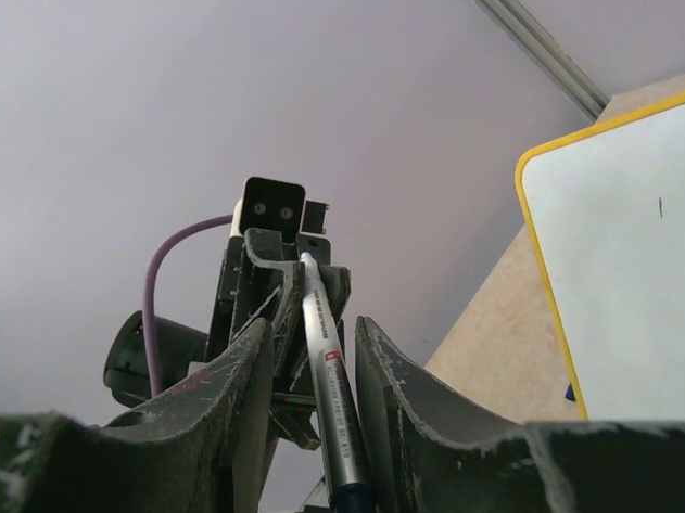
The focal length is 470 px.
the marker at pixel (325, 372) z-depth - 13.1 cm
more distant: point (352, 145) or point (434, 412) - point (352, 145)
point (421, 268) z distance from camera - 79.8 cm
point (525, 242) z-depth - 74.0 cm
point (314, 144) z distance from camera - 73.8 cm
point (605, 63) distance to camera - 77.0 cm
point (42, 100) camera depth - 63.3 cm
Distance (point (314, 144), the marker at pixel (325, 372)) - 64.2 cm
